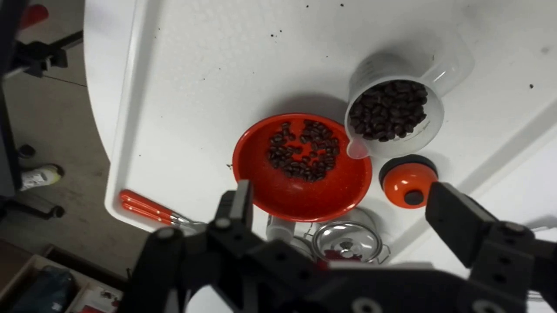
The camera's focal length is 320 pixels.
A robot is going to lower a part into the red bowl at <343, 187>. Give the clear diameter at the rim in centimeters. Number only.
14.6
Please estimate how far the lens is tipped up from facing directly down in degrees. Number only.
36
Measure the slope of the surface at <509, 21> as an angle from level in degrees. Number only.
0
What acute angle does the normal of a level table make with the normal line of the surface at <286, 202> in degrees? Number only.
77
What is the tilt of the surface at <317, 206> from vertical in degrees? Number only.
12
